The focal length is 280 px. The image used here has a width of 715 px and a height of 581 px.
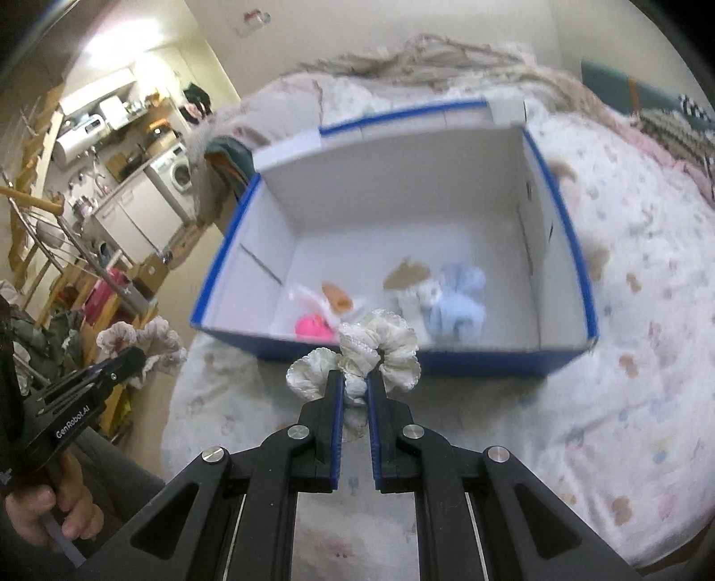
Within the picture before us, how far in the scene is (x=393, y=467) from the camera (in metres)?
0.07

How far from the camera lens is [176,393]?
33.1 cm

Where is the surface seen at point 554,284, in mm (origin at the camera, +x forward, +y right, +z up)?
(184, 165, 21)

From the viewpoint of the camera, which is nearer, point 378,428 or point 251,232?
point 378,428

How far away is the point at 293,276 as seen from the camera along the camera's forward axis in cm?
38.0

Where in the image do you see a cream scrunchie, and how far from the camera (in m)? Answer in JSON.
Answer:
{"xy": [381, 345], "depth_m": 0.131}

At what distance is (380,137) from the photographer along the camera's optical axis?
0.839 feet

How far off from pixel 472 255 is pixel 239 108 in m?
0.84

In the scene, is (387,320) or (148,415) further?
(148,415)

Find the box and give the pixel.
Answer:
[469,364]

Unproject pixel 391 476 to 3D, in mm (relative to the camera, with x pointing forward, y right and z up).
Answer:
(64, 10, -45)

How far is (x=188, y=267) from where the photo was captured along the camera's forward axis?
5.722 ft

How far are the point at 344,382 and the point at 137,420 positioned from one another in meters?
1.55

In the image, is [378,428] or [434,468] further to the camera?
[378,428]

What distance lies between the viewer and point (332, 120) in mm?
746

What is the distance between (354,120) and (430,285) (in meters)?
0.41

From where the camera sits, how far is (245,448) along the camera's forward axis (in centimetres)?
26.0

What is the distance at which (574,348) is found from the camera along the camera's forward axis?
0.12 metres

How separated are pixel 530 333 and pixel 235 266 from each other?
326 millimetres
